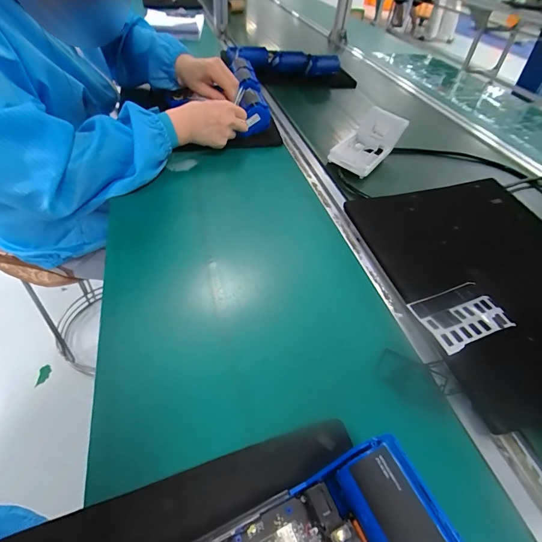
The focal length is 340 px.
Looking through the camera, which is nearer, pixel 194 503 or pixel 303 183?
pixel 194 503

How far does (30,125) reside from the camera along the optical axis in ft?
1.302

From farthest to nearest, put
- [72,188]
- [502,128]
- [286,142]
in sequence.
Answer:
[502,128] → [286,142] → [72,188]

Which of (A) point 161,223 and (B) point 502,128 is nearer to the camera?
(A) point 161,223

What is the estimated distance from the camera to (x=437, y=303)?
360mm

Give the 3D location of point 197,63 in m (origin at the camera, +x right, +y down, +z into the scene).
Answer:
(-0.133, -0.374, 0.603)

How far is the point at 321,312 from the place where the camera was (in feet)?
1.417

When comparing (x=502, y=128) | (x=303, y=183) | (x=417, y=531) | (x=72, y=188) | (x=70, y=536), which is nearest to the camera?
(x=417, y=531)

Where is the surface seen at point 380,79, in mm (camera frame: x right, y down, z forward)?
(324, -568, 995)

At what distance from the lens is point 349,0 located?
1.240 m

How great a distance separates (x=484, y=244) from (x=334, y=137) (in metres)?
0.365

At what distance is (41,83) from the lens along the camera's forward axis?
1.492 ft

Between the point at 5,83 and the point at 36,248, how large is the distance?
0.298 m

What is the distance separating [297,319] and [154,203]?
271mm

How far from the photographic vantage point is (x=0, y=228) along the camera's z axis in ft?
2.001

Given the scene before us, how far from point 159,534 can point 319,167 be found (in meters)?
0.520

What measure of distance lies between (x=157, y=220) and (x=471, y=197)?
0.458 m

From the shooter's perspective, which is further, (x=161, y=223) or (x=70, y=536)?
(x=161, y=223)

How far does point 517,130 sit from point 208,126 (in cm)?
74.0

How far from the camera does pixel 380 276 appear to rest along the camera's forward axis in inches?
15.68

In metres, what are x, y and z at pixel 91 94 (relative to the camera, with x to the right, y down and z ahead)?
(-0.301, -0.297, 0.562)

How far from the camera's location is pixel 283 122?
0.692 metres

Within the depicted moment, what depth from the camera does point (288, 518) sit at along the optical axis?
21.9 cm
